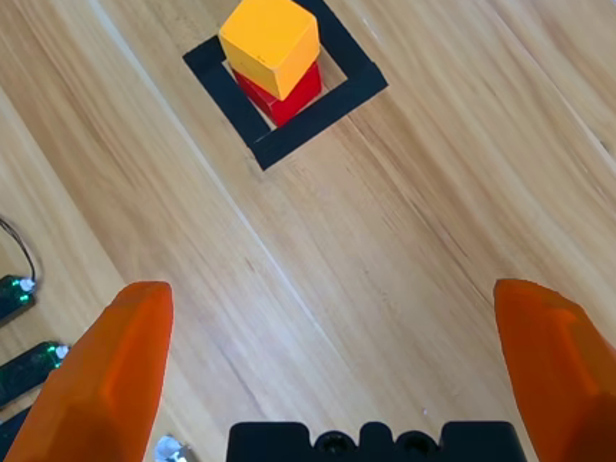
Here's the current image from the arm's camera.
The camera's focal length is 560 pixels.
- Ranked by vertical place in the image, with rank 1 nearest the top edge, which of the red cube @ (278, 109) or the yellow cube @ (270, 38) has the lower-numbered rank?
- The yellow cube.
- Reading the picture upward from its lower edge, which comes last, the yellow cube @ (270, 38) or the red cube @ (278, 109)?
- The yellow cube.
